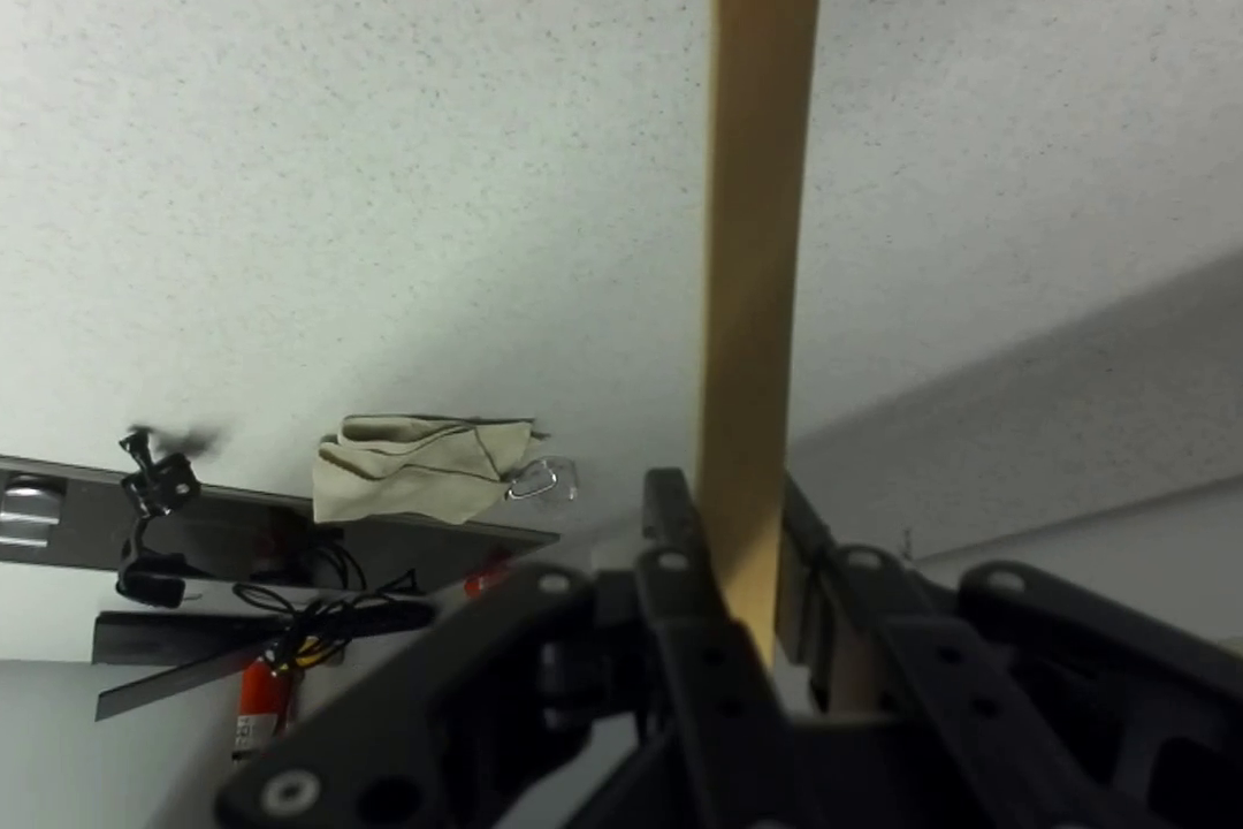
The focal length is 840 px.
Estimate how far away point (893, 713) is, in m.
0.096
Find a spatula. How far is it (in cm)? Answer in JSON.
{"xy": [754, 229], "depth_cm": 12.4}
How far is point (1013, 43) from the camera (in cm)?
30.7
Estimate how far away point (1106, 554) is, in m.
0.483
